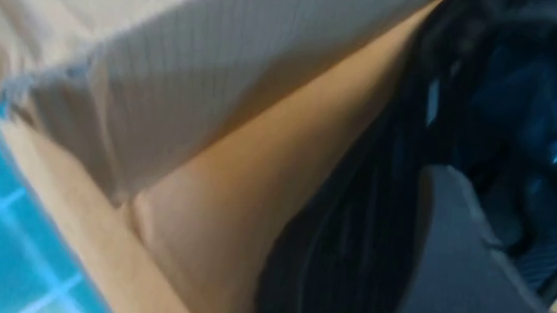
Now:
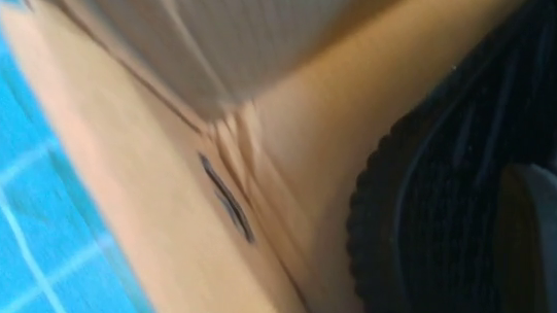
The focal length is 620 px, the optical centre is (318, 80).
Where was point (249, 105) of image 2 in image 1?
[141, 193]
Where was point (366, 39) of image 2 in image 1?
[245, 135]
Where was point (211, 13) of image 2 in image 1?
[131, 122]
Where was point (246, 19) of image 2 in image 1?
[156, 124]
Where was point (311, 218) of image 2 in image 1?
[196, 293]
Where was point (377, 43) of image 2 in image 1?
[255, 139]
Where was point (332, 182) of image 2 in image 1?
[215, 260]
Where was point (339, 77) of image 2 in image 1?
[222, 168]
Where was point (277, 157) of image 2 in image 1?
[167, 239]
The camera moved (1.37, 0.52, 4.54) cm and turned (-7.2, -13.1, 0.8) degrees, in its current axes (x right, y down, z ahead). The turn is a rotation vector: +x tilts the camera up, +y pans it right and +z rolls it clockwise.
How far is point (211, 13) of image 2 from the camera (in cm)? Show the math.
Match in image 1: (131, 122)
Lens distortion: small
Without the rotation = (131, 122) rotated by (7.2, 13.1, -0.8) degrees = (278, 45)
Parallax in x = 278 - 211 = 67 px
Pixels from centre = 278 - 318 = -40 px
Depth = (focal length × move right - pixels from centre × move ahead) / parallax = (620 × 1.37 - (-40) × 4.54) / 67 = (849.4 - (-181.6)) / 67 = 1031 / 67 = 15.4 cm
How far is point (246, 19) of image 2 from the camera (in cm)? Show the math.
Match in image 1: (156, 124)
Lens distortion: small
Without the rotation = (156, 124) rotated by (7.2, 13.1, -0.8) degrees = (302, 47)
Parallax in x = 302 - 246 = 56 px
Pixels from centre = 302 - 318 = -16 px
Depth = (focal length × move right - pixels from centre × move ahead) / parallax = (620 × 1.37 - (-16) × 4.54) / 56 = (849.4 - (-72.64)) / 56 = 922.04 / 56 = 16.5 cm
